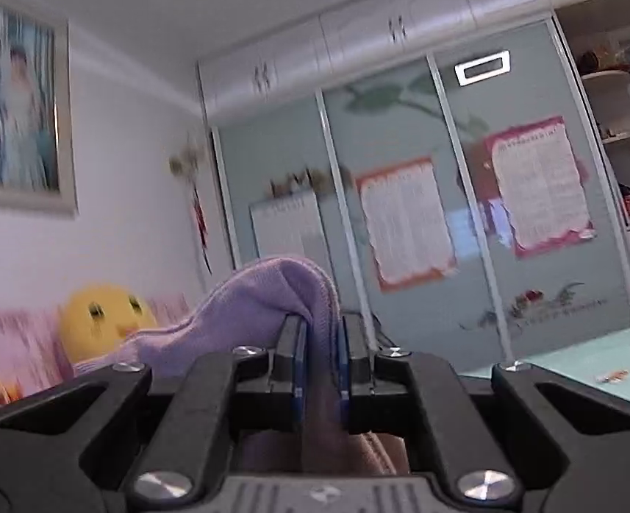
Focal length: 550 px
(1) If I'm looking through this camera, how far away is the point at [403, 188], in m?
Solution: 2.80 m
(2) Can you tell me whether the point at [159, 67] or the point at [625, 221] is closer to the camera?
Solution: the point at [625, 221]
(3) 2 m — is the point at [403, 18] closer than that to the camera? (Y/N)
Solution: N
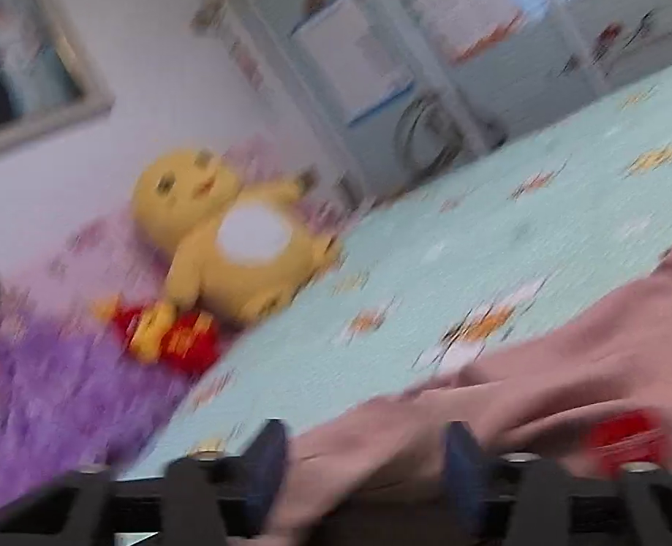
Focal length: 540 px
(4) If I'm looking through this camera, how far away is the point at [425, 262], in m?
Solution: 1.07 m
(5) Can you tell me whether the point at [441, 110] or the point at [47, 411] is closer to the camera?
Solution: the point at [47, 411]
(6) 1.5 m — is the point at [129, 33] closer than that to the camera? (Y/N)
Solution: N
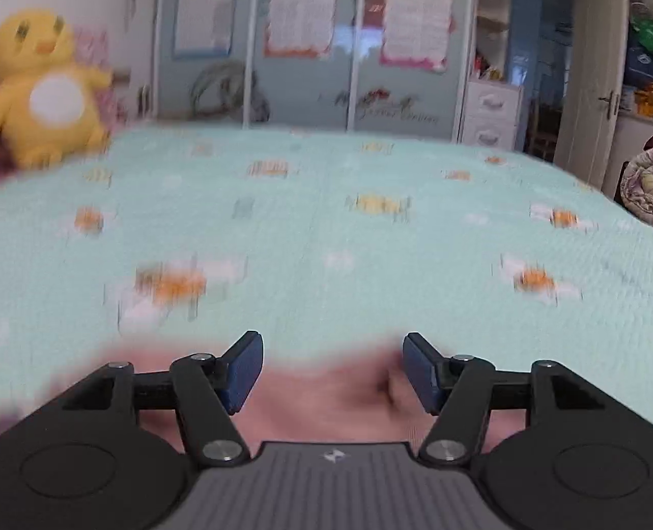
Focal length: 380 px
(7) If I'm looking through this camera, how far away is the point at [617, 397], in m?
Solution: 0.30 m
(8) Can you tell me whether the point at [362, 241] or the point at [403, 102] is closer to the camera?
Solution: the point at [362, 241]
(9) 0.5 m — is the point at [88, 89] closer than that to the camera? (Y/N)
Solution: N
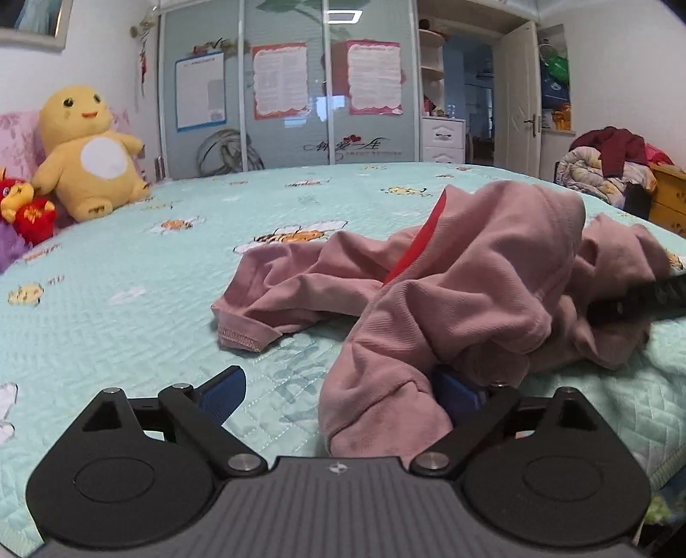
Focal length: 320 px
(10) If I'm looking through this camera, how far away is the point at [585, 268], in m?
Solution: 0.17 m
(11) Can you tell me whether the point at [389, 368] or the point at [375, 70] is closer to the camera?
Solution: the point at [389, 368]
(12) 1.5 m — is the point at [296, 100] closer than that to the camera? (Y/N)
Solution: N
